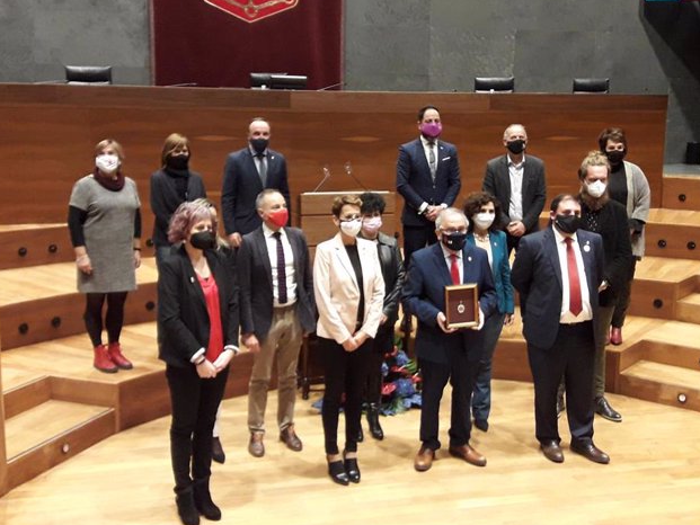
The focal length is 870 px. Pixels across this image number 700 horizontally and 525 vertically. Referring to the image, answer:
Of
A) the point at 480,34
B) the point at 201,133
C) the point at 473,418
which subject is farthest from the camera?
the point at 480,34

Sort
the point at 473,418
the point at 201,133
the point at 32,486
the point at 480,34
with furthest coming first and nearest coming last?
the point at 480,34 > the point at 201,133 > the point at 473,418 > the point at 32,486

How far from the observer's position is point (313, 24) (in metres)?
9.06

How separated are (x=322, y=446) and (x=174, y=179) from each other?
64.9 inches

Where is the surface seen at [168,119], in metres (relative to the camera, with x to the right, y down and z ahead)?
(-1.39, -1.09, 6.61)

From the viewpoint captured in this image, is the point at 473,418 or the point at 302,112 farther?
the point at 302,112

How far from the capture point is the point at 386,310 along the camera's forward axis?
4.26 metres

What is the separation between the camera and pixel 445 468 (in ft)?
14.6

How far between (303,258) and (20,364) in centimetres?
186

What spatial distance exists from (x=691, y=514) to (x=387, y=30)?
21.9 ft

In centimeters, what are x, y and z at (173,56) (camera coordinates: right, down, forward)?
(-177, -206, 866)

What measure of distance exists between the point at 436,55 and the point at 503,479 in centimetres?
628

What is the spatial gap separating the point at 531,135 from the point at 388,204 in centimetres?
219

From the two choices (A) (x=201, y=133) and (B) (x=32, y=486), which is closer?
(B) (x=32, y=486)

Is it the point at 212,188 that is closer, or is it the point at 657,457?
the point at 657,457

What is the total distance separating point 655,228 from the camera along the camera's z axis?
6.94 meters

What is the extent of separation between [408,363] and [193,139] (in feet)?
8.46

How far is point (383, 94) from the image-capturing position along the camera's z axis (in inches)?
279

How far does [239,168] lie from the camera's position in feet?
16.7

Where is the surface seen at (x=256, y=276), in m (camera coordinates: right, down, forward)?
(-0.46, 0.07, 4.26)

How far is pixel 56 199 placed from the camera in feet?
21.1

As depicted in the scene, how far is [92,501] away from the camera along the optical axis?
13.0 feet

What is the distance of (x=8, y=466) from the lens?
4.03 metres
